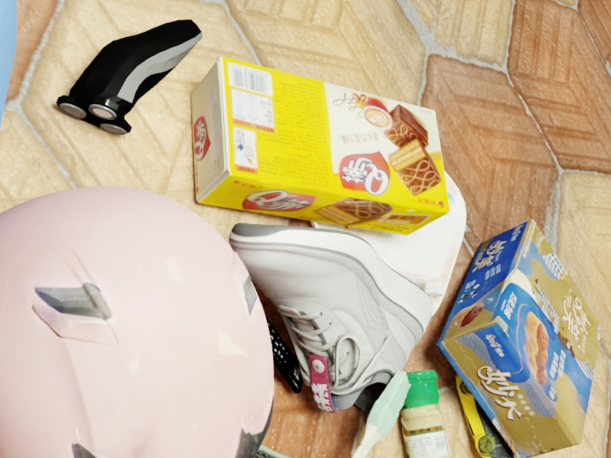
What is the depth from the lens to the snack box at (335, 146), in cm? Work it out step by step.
Edges: (191, 128), (444, 167)
Physical span parallel to the image plane ≈ 22.7 cm
Apparent span = √((444 - 191)² + (167 - 128)²) = 256 px
Focal length ≈ 810 px
Distance = focal length × physical span / apparent span = 810 × 22.7 / 256 = 71.8 cm
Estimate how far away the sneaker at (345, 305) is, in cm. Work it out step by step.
Edges: (243, 223), (344, 410)
Physical span parallel to the image plane ≈ 17.3 cm
Apparent span = √((344 - 243)² + (410 - 223)²) = 213 px
Distance = focal length × physical span / apparent span = 810 × 17.3 / 213 = 65.8 cm
